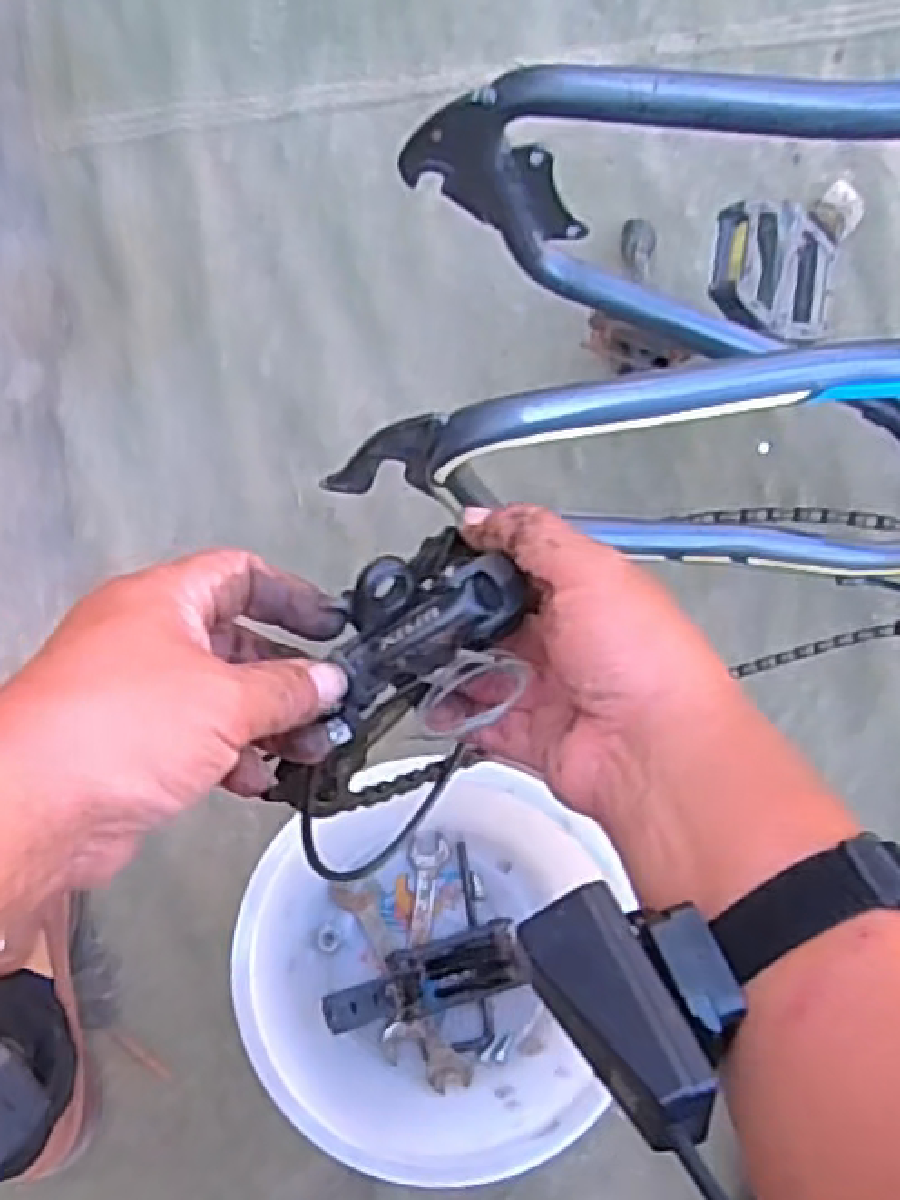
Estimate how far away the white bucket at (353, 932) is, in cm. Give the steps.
Endpoints: (482, 761), (479, 1187)
Real size: about 27.5 cm
Size in pixels = sqrt((482 - 479)^2 + (1187 - 761)^2) = 426 px
Focal length: about 1070 px
Depth = focal length * real size / size in pixels = 1070 * 27.5 / 426 = 69.1 cm
